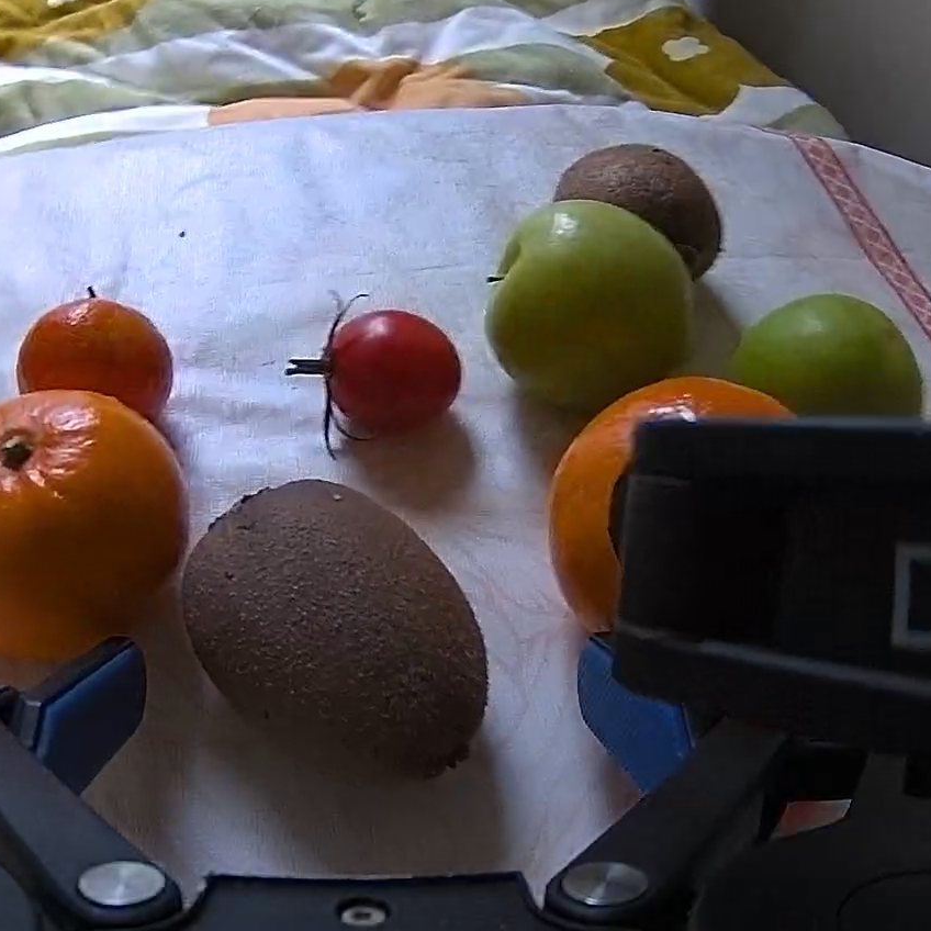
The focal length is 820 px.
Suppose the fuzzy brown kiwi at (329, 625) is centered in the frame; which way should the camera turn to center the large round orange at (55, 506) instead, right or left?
left

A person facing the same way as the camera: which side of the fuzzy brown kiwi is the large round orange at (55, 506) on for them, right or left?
left

